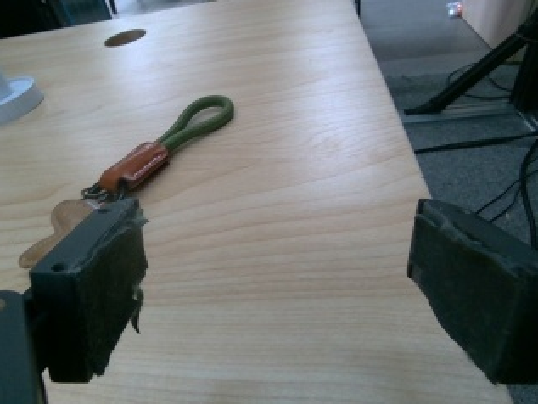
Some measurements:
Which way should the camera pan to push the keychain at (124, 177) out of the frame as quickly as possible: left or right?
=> right
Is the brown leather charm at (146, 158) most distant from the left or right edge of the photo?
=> right
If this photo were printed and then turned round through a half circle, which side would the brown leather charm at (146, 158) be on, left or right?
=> right
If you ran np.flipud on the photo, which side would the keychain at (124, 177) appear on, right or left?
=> left
